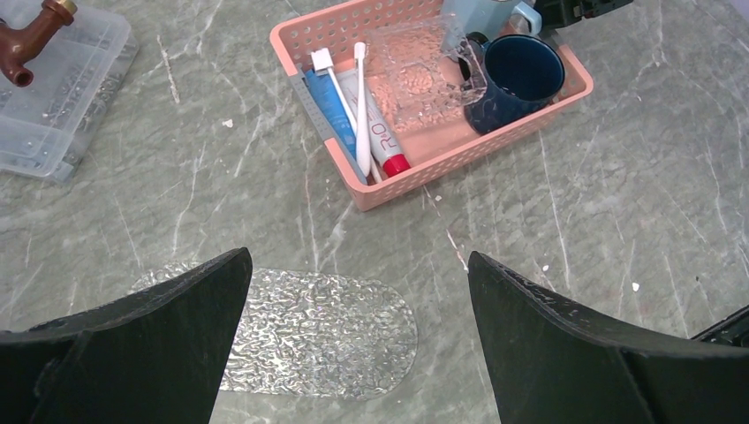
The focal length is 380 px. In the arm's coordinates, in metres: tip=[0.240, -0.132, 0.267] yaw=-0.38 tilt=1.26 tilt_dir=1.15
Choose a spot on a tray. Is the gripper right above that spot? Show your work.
Tray: at (331, 30)
Where the gripper would land: (339, 322)
Error right in the image ≈ -0.023 m
Error up in the image ≈ 0.314 m
Image right, in the arm's axes = (cos(yaw), sin(yaw)) = (cos(-0.38), sin(-0.38)) = (0.929, -0.371)
Image up, in the arm's axes = (-sin(yaw), cos(yaw)) = (0.371, 0.929)
Move = error right × image right + error up × image up = -0.023 × (0.929, -0.371) + 0.314 × (0.371, 0.929) = (0.095, 0.300) m
New position = tip + move = (0.240, -0.132) + (0.095, 0.300) = (0.335, 0.168) m
Distance to move = √(0.095² + 0.300²) = 0.315 m
Lined up (within 0.02 m)? 0.315 ≥ 0.02, so no
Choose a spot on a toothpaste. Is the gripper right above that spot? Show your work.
Toothpaste: at (389, 155)
Where the gripper would land: (339, 322)
Error right in the image ≈ 0.046 m
Error up in the image ≈ 0.172 m
Image right, in the arm's axes = (cos(yaw), sin(yaw)) = (cos(-0.38), sin(-0.38)) = (0.929, -0.371)
Image up, in the arm's axes = (-sin(yaw), cos(yaw)) = (0.371, 0.929)
Move = error right × image right + error up × image up = 0.046 × (0.929, -0.371) + 0.172 × (0.371, 0.929) = (0.107, 0.143) m
New position = tip + move = (0.240, -0.132) + (0.107, 0.143) = (0.347, 0.011) m
Distance to move = √(0.107² + 0.143²) = 0.179 m
Lined up (within 0.02 m)? 0.179 ≥ 0.02, so no
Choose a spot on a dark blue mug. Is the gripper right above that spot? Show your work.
Dark blue mug: at (521, 64)
Where the gripper would land: (339, 322)
Error right in the image ≈ 0.198 m
Error up in the image ≈ 0.286 m
Image right, in the arm's axes = (cos(yaw), sin(yaw)) = (cos(-0.38), sin(-0.38)) = (0.929, -0.371)
Image up, in the arm's axes = (-sin(yaw), cos(yaw)) = (0.371, 0.929)
Move = error right × image right + error up × image up = 0.198 × (0.929, -0.371) + 0.286 × (0.371, 0.929) = (0.290, 0.192) m
New position = tip + move = (0.240, -0.132) + (0.290, 0.192) = (0.530, 0.060) m
Distance to move = √(0.290² + 0.192²) = 0.348 m
Lined up (within 0.02 m)? 0.348 ≥ 0.02, so no
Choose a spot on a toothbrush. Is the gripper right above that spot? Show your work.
Toothbrush: at (359, 48)
Where the gripper would land: (339, 322)
Error right in the image ≈ 0.011 m
Error up in the image ≈ 0.319 m
Image right, in the arm's axes = (cos(yaw), sin(yaw)) = (cos(-0.38), sin(-0.38)) = (0.929, -0.371)
Image up, in the arm's axes = (-sin(yaw), cos(yaw)) = (0.371, 0.929)
Move = error right × image right + error up × image up = 0.011 × (0.929, -0.371) + 0.319 × (0.371, 0.929) = (0.129, 0.292) m
New position = tip + move = (0.240, -0.132) + (0.129, 0.292) = (0.369, 0.160) m
Distance to move = √(0.129² + 0.292²) = 0.319 m
Lined up (within 0.02 m)? 0.319 ≥ 0.02, so no
